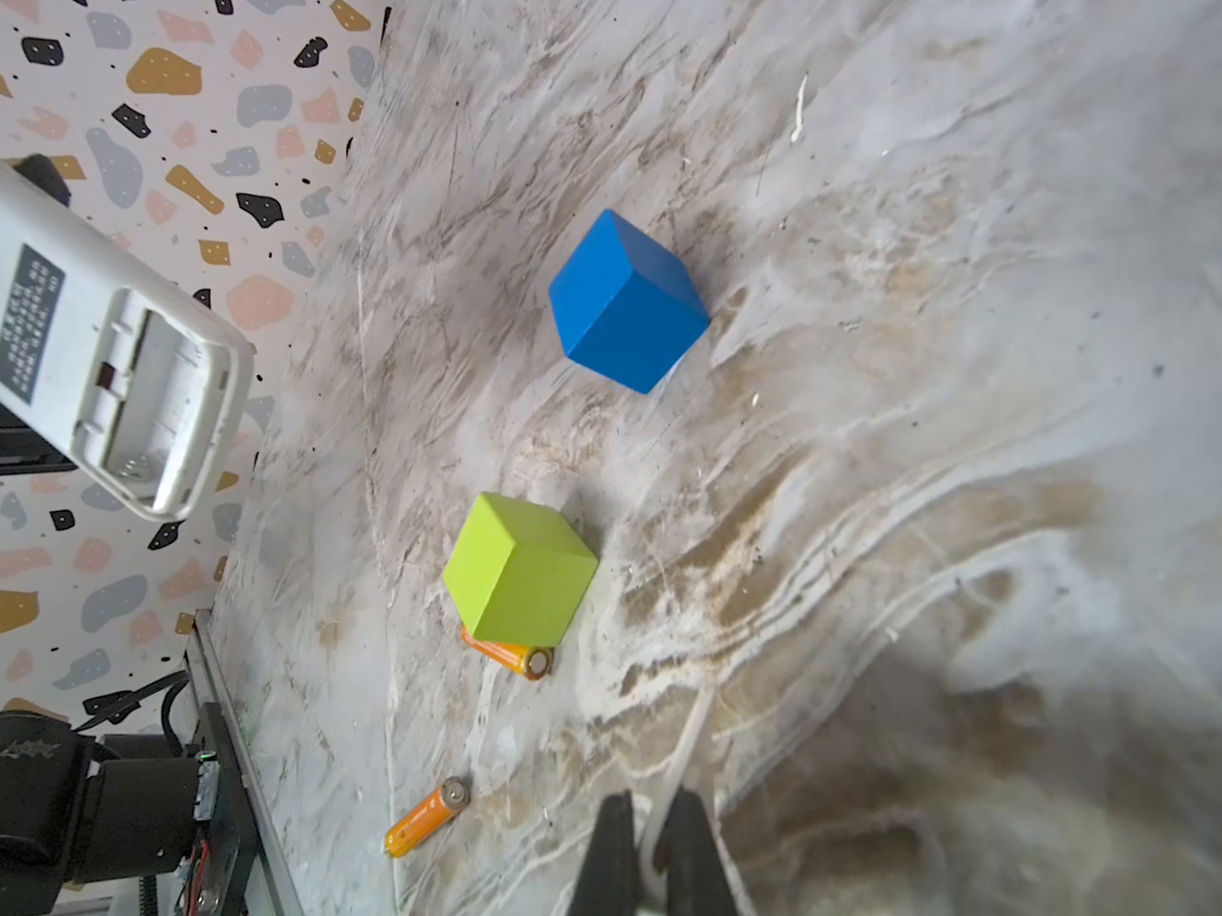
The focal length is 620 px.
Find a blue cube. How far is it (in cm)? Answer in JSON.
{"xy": [630, 315], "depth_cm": 16.2}
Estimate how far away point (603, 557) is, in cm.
18.3
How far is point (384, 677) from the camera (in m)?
0.275
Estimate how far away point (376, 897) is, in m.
0.233
